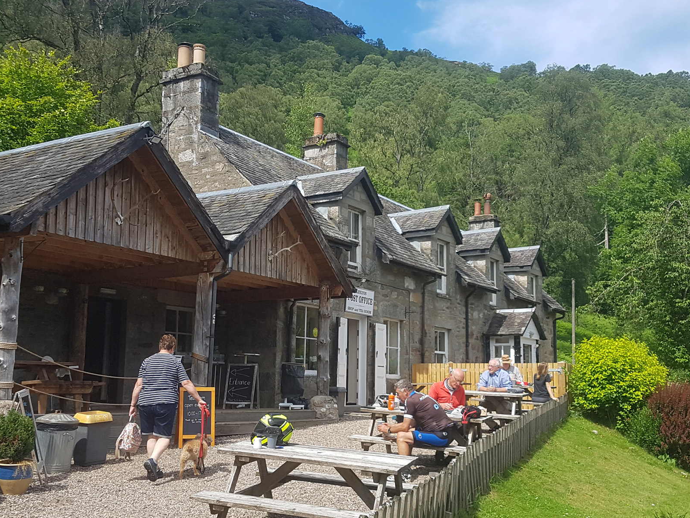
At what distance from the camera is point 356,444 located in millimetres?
12249

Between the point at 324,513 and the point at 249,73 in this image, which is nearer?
the point at 324,513

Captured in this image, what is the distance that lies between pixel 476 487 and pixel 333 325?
970cm

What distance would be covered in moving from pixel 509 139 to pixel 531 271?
21.9 meters

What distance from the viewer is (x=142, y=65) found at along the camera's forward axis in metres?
33.3

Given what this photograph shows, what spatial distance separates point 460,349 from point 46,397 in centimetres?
1697

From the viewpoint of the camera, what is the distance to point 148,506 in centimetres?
758

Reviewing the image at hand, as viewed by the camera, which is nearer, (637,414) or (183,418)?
(183,418)

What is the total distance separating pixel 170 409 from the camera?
9.07 meters

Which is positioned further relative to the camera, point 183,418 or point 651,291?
point 651,291

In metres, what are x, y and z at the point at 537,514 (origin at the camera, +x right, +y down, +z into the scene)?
(2.50, 3.32, 9.51)

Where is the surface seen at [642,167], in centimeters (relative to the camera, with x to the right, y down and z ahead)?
(2179, -672, 5340)

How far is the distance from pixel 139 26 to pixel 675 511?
36.1 m

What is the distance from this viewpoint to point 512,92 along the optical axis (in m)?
76.1

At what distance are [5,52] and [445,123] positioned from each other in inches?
1263

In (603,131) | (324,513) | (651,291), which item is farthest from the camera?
(603,131)

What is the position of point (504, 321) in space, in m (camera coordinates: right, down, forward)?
(6.01, 2.34, 27.60)

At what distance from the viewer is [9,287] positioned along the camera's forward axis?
30.2ft

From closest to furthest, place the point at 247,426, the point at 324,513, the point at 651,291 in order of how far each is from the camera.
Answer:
the point at 324,513 < the point at 247,426 < the point at 651,291

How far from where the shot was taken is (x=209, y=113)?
64.0ft

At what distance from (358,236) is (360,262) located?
70cm

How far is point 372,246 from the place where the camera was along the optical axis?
65.3 ft

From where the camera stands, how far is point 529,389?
1698 cm
